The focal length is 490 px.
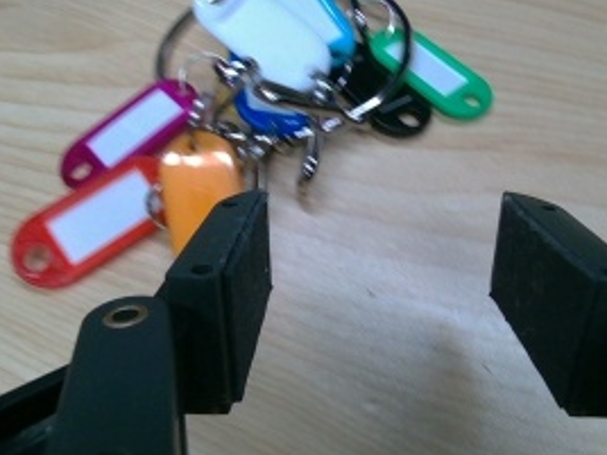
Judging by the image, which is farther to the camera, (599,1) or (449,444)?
(599,1)

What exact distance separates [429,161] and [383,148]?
15 millimetres

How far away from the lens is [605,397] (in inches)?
2.86

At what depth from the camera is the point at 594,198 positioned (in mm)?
140

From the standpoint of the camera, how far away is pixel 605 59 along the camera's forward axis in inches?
6.50

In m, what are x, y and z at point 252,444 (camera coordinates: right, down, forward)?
(-0.011, 0.050, 0.116)

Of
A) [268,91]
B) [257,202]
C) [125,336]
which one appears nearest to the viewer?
[125,336]

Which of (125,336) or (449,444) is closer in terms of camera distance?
(125,336)

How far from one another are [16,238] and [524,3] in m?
0.191

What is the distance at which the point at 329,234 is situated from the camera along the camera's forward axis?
5.52 inches

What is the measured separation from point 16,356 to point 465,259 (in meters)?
0.119

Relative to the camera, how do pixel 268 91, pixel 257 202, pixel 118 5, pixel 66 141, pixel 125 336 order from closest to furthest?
pixel 125 336, pixel 257 202, pixel 268 91, pixel 66 141, pixel 118 5

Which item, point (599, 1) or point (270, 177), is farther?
point (599, 1)

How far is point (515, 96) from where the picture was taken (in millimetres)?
160

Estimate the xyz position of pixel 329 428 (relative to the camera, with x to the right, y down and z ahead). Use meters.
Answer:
(0.006, 0.047, 0.116)

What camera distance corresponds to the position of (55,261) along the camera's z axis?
0.136 meters

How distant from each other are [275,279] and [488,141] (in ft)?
0.262

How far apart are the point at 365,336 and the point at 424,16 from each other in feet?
0.408

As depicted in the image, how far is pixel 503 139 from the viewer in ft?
0.498

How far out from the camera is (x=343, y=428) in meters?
0.116

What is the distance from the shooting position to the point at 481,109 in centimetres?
15.5

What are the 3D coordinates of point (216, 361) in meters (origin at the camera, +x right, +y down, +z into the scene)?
(-0.013, 0.020, 0.075)

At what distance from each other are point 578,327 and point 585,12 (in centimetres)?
15.9
